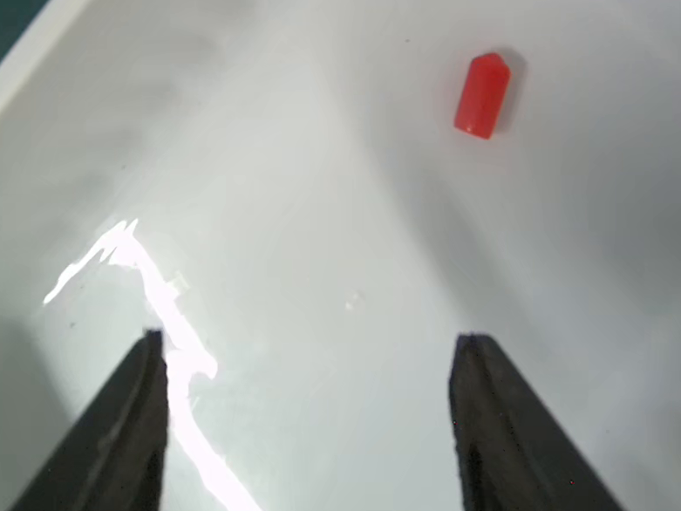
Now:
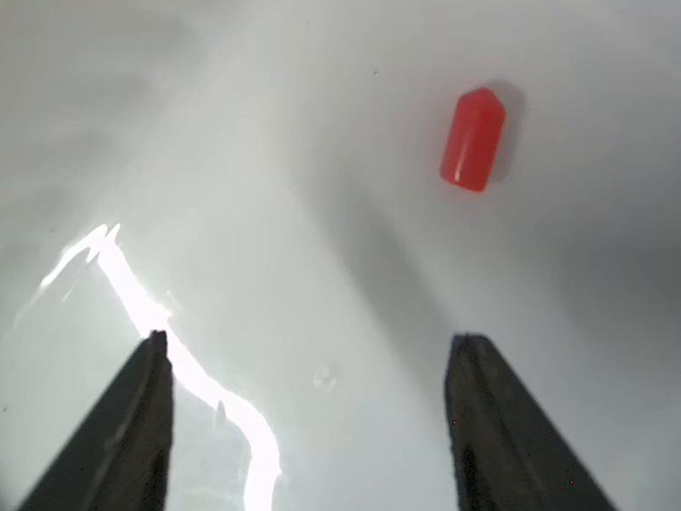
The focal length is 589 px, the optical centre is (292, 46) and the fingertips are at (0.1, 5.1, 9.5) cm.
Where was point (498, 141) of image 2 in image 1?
[503, 98]
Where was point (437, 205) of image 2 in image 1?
[456, 147]
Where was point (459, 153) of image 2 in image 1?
[470, 107]
